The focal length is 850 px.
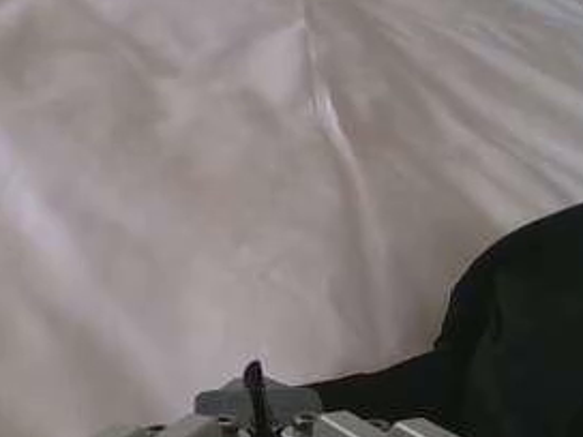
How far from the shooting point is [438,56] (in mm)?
725

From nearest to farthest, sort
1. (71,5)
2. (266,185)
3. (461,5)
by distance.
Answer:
(266,185)
(71,5)
(461,5)

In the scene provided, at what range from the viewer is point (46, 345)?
0.267 metres

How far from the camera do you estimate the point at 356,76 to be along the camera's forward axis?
578mm

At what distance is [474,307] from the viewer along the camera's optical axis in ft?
1.043

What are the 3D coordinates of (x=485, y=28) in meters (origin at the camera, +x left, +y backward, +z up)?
(-0.188, -0.848, 0.186)

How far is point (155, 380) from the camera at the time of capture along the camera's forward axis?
0.892ft

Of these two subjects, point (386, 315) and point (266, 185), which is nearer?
point (386, 315)

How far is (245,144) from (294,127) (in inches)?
1.87

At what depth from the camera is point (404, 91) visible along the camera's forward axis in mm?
598

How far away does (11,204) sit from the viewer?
12.53 inches

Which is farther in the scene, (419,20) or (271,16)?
(419,20)

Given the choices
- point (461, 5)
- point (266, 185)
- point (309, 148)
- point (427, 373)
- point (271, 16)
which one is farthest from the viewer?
point (461, 5)

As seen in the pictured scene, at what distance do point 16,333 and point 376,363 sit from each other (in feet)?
0.423

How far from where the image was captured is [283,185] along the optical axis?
40.0 centimetres

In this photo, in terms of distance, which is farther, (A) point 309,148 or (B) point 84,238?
(A) point 309,148

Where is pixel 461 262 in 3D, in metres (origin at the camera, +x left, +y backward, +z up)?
(-0.078, -0.402, -0.020)

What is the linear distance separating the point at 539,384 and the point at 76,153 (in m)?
0.207

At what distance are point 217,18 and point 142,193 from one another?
0.271 meters

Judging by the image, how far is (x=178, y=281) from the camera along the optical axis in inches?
12.39

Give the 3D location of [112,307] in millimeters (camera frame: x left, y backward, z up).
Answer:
(63, -293, -31)

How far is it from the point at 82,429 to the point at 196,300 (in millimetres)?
77

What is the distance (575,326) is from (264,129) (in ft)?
0.660
